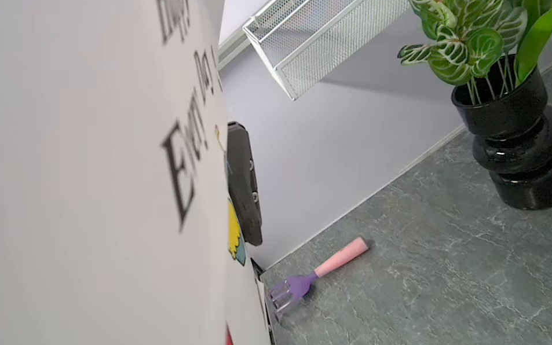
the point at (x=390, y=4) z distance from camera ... 585 millimeters.
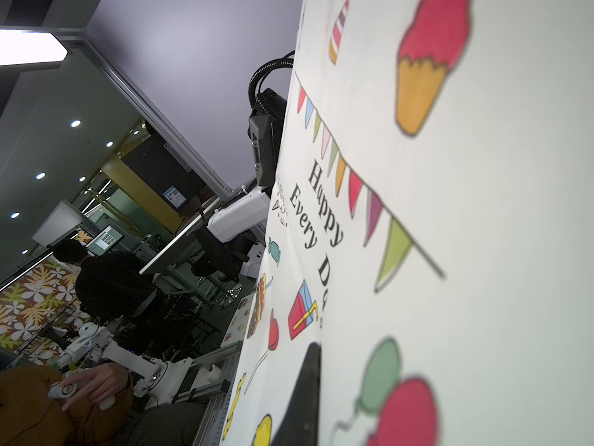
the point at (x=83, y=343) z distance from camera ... 842 millimeters.
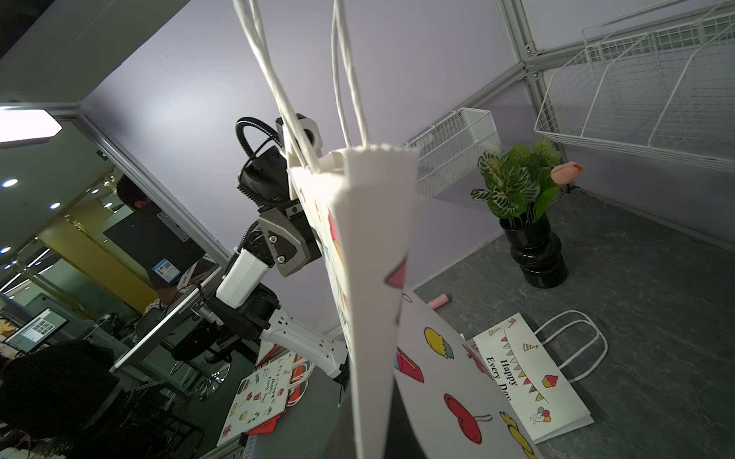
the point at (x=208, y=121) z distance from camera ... 680 millimeters.
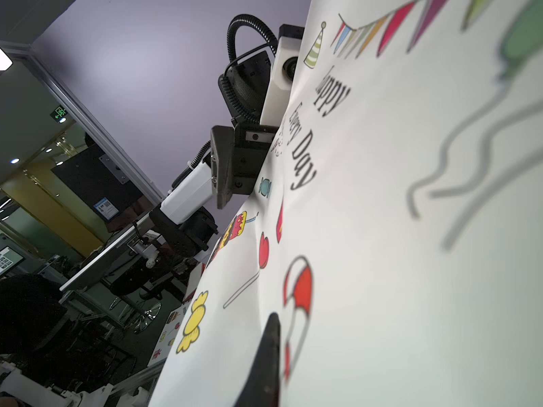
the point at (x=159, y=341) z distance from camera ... 916 millimeters.
